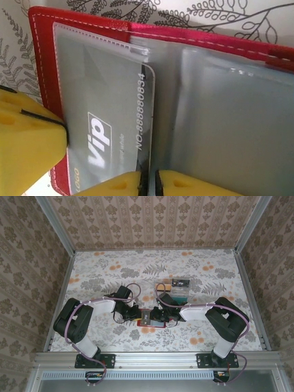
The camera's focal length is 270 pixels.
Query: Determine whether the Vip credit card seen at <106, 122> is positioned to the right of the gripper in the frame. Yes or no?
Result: no
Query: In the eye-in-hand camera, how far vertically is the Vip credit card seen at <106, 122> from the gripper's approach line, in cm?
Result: up: 1.5 centimetres
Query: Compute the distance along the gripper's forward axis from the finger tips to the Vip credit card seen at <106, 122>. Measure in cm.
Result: 1.5 centimetres
